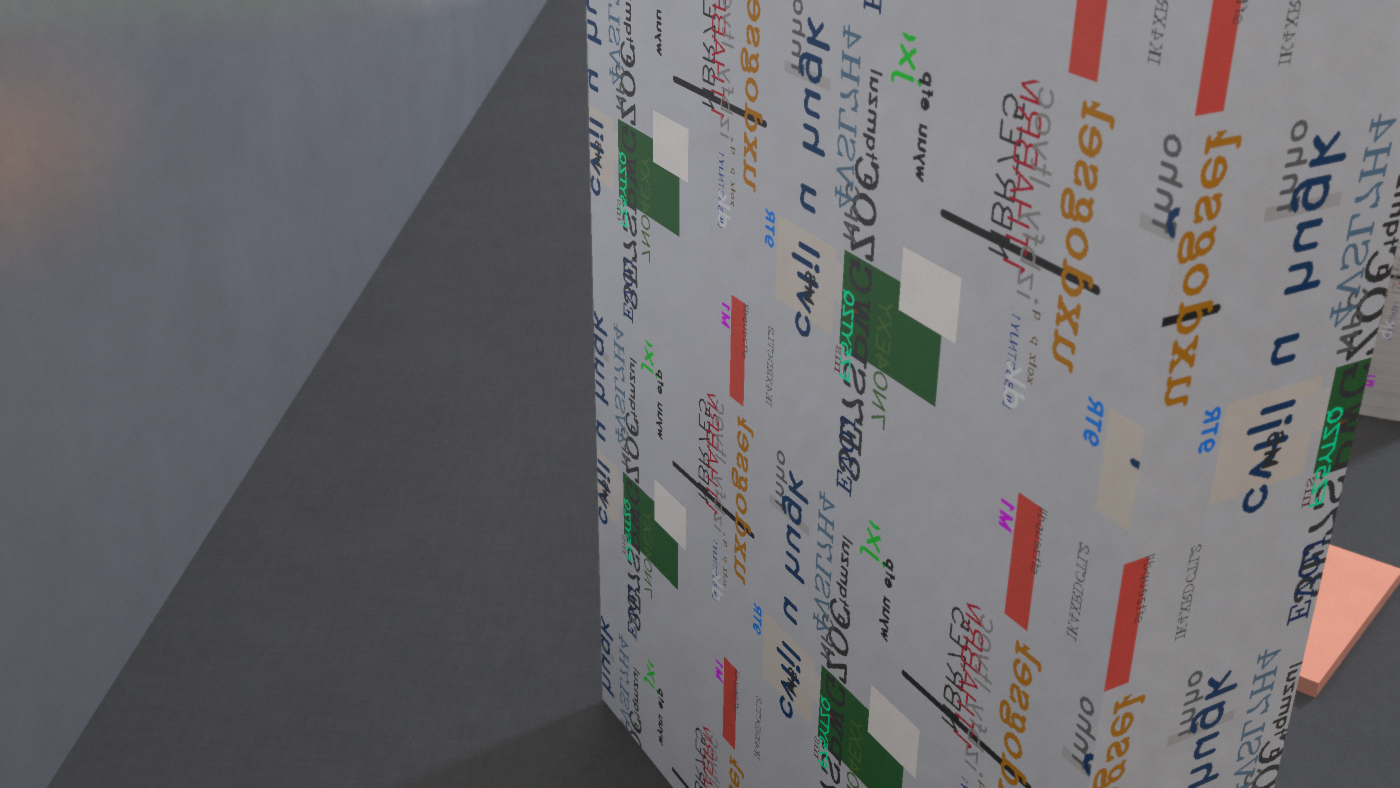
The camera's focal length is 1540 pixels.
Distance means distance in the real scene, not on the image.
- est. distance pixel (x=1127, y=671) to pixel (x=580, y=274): 574 millimeters
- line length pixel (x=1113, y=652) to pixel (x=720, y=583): 147 millimeters
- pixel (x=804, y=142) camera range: 317 millimeters
